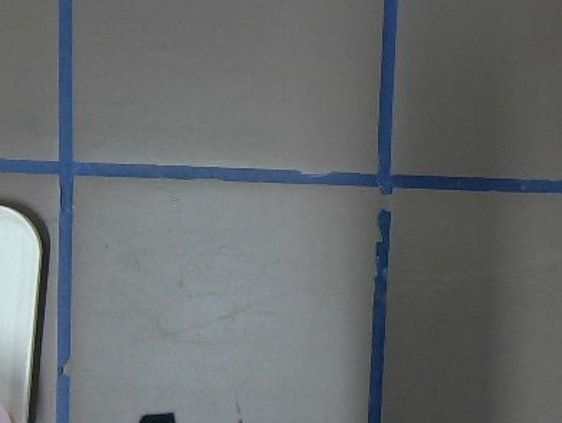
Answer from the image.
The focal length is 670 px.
What's the depth to the spot at pixel (26,410)? [m] Answer: about 0.535 m
What's the range from the camera to the spot at pixel (493,255)? [m] Answer: about 0.498 m
Estimate how far from the lens the spot at pixel (291,252) is. [m] Answer: about 0.509 m
